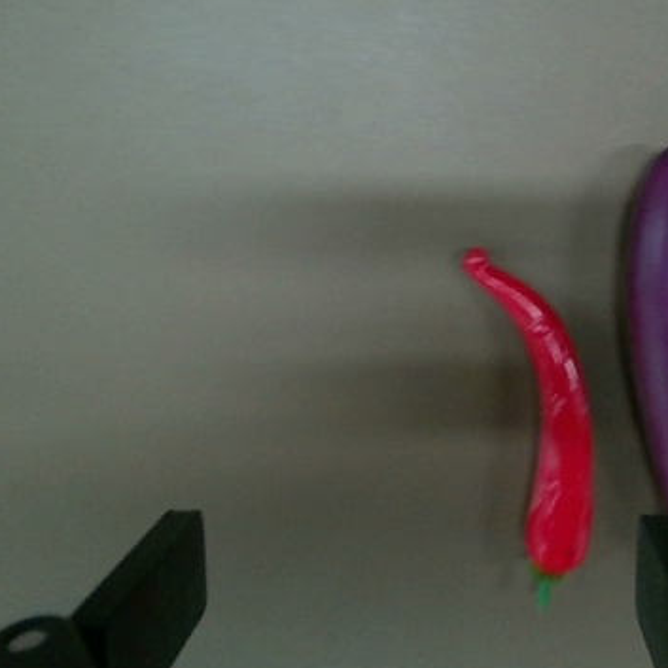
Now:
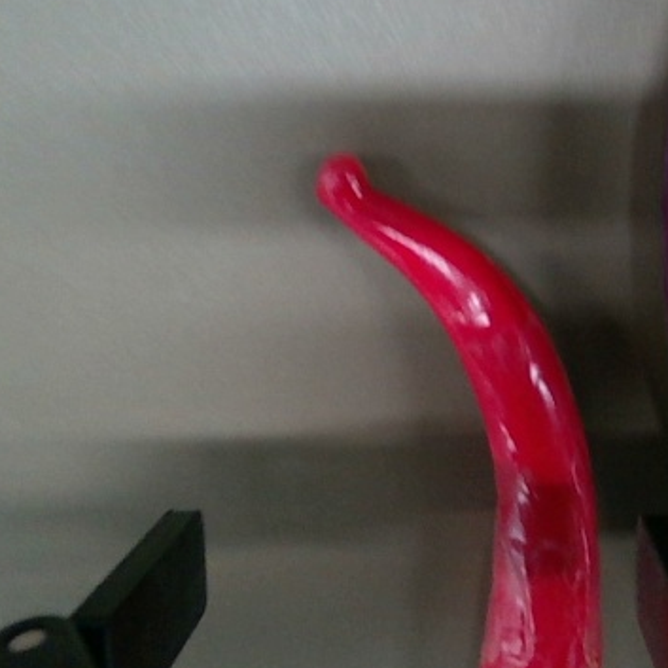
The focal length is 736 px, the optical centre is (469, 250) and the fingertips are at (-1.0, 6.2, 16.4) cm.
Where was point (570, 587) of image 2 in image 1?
[579, 461]
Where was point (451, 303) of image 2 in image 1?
[525, 320]
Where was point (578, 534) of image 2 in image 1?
[583, 436]
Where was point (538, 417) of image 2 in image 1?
[564, 378]
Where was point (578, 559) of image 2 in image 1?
[583, 448]
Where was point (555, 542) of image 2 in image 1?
[573, 440]
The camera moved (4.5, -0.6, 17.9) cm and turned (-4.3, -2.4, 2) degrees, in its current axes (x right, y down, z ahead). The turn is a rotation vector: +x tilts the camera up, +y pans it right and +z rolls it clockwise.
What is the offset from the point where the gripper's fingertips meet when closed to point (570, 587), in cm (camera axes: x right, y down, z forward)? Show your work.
Match in image 1: (579, 461)
Lens distortion: small
Without the rotation = (579, 461) rotated by (4.3, 2.4, -2) degrees = (615, 399)
Disparity in y = 399 − 587 = -188 px
Pixels from centre = 399 − 250 = 149 px
Depth = (focal length × move down − pixels from centre × move ahead) ÷ disparity = (736 × (-0.6) − 149 × 17.9) ÷ (-188) = (-441.6 − 2667.1) ÷ (-188) = -3108.7 ÷ (-188) = 16.5 cm
Right of the camera = (x − centre x) × depth ÷ focal length = (570 − 469) × 16.5 ÷ 736 = 2.3 cm
Down from the camera = (y − centre y) × depth ÷ focal length = (587 − 250) × 16.5 ÷ 736 = 7.6 cm
Offset = (right, down, depth) − fingertips = (2.3, 7.6, 16.5) − (-1.0, 6.2, 16.4) = (3.3, 1.4, 0.1) cm
Is that point where the fingertips would close? maybe
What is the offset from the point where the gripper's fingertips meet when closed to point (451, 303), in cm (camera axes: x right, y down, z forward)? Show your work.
Match in image 1: (525, 320)
Lens distortion: small
Without the rotation = (525, 320) rotated by (4.3, 2.4, -2) degrees = (557, 262)
Disparity in x = 557 − 451 = 106 px
Pixels from centre = 557 − 469 = 88 px
Depth = (focal length × move right − pixels from centre × move ahead) ÷ disparity = (736 × 4.5 − 88 × 17.9) ÷ 106 = (3312 − 1575.2) ÷ 106 = 1736.8 ÷ 106 = 16.4 cm
Right of the camera = (x − centre x) × depth ÷ focal length = (451 − 469) × 16.4 ÷ 736 = -0.4 cm
Down from the camera = (y − centre y) × depth ÷ focal length = (303 − 250) × 16.4 ÷ 736 = 1.2 cm
Offset = (right, down, depth) − fingertips = (-0.4, 1.2, 16.4) − (-1.0, 6.2, 16.4) = (0.6, -5.0, 0.0) cm
Is that point where the fingertips would close? no
